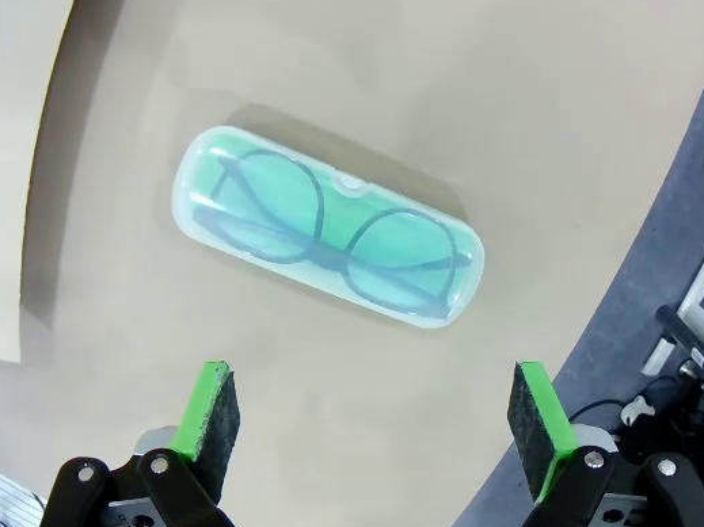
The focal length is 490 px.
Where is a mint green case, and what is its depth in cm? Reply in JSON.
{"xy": [252, 198], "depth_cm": 23.2}
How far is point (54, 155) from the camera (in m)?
0.237
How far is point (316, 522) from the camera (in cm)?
35.0
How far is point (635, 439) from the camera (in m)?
1.429
